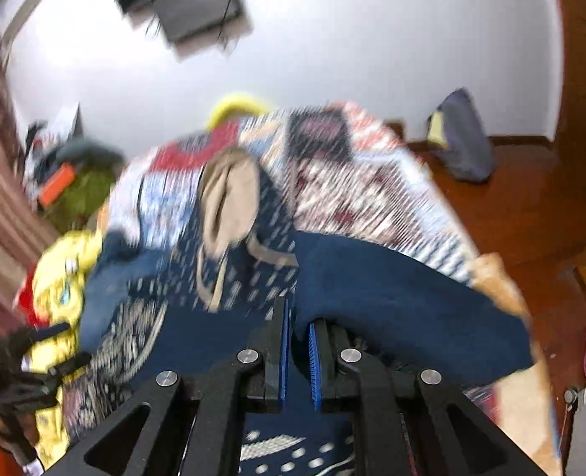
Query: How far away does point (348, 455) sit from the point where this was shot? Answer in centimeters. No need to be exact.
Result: About 16 centimeters
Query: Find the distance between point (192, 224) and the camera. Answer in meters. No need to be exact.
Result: About 0.42 meters
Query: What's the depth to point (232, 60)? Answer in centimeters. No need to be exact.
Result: About 98 centimeters
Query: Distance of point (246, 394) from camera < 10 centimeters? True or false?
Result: True
